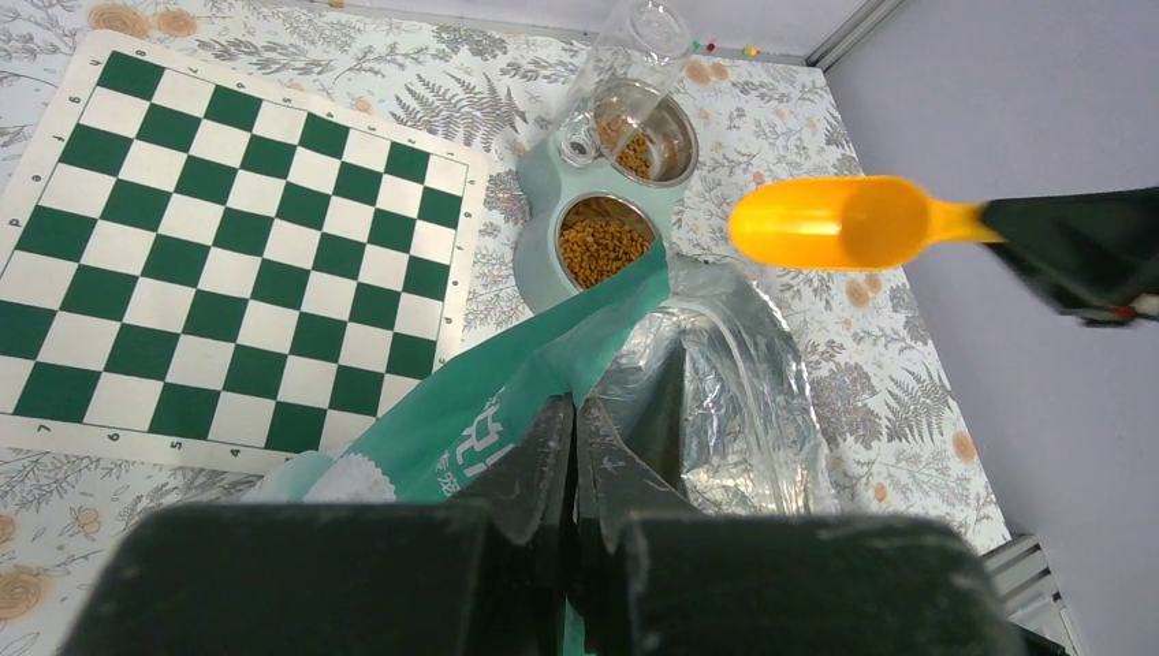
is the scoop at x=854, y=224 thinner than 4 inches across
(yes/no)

Yes.

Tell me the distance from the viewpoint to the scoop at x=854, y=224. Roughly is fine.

15 inches.

